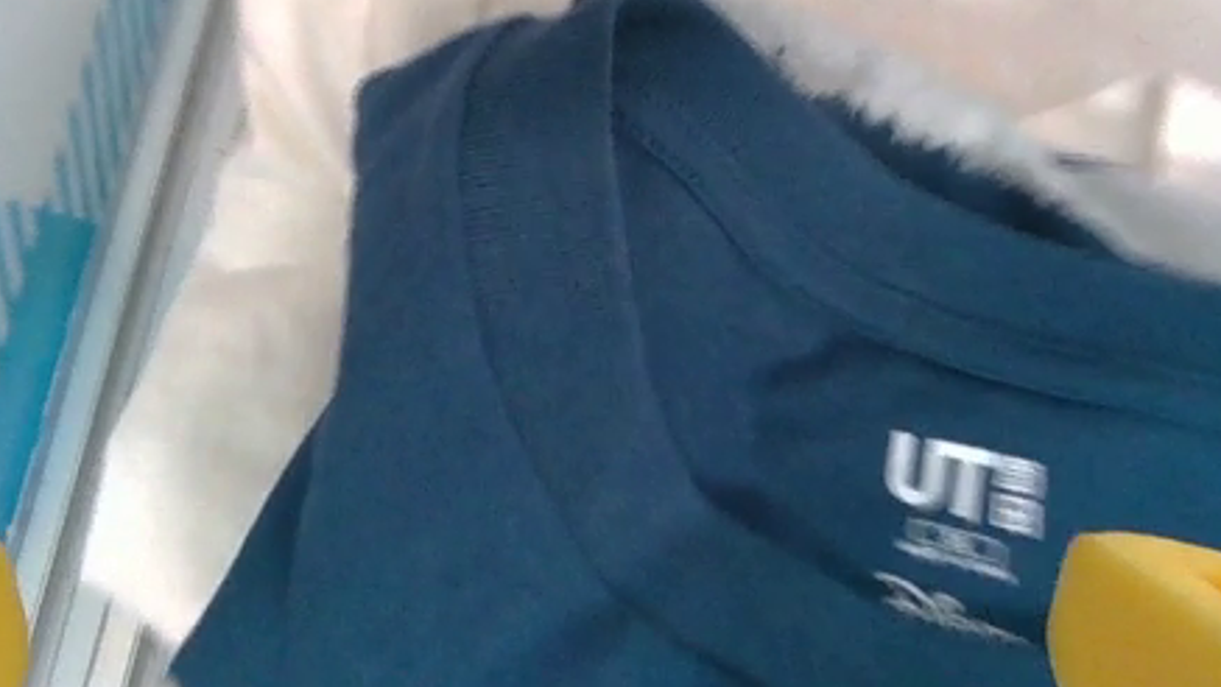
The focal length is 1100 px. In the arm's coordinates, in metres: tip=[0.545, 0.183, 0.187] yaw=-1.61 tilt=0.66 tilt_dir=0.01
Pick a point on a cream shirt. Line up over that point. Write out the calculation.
Cream shirt: at (317, 12)
Where the gripper would land: (550, 521)
Error right in the image: about -0.044 m
Error up in the image: about 0.091 m
Image right, in the arm's axes = (cos(yaw), sin(yaw)) = (cos(-1.61), sin(-1.61)) = (-0.039, -0.999)
Image up, in the arm's axes = (-sin(yaw), cos(yaw)) = (0.999, -0.039)
Move = error right * image right + error up * image up = -0.044 * (-0.039, -0.999) + 0.091 * (0.999, -0.039) = (0.093, 0.040) m
Target = tip + move = (0.545, 0.183) + (0.093, 0.040) = (0.638, 0.223) m
Length of the move = sqrt(0.093^2 + 0.040^2) = 0.101 m
Lined up already (within 0.02 m)? 0.101 >= 0.02, so no
